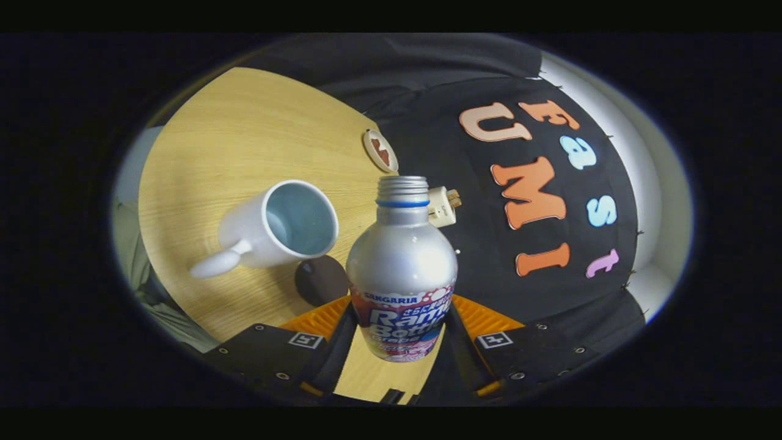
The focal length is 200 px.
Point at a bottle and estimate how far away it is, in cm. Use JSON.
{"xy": [401, 269], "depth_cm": 9.2}
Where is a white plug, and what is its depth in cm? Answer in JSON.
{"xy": [443, 206], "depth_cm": 61.6}
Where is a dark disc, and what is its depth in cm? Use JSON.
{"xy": [320, 280], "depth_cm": 26.0}
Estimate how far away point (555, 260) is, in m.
0.691
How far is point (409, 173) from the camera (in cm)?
93.1
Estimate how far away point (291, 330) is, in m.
0.082
